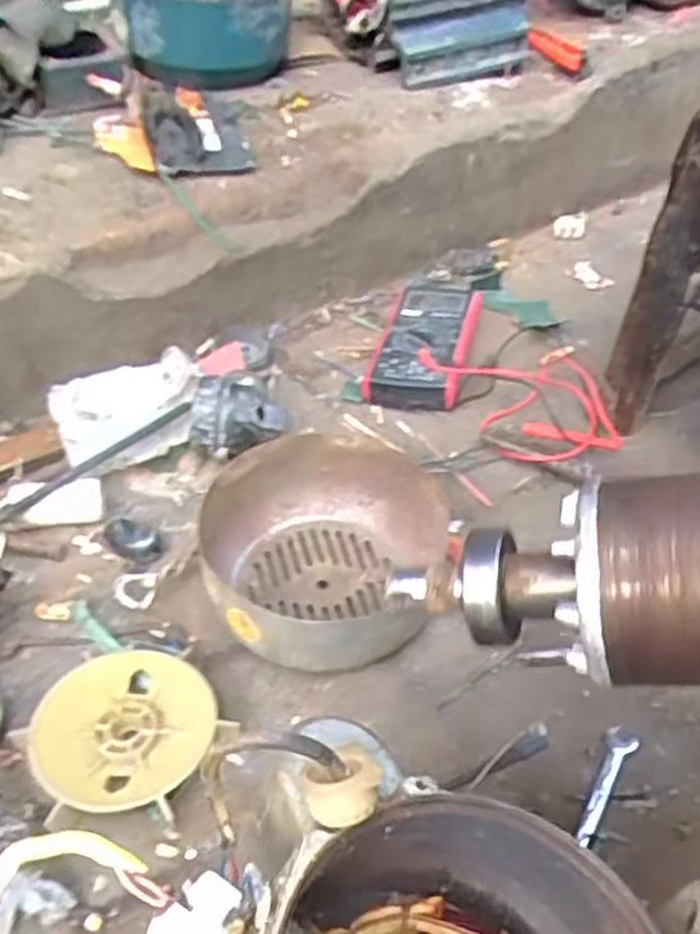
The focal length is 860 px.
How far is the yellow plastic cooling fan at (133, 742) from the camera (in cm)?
54.3
